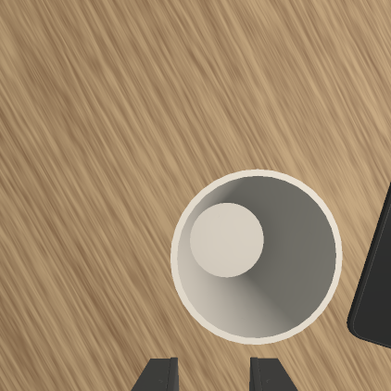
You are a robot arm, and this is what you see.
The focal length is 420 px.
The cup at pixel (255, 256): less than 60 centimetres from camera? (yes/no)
yes
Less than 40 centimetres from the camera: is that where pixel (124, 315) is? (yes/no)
yes
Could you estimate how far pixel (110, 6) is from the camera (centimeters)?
28.2 centimetres
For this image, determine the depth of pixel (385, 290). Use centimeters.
28.5 centimetres
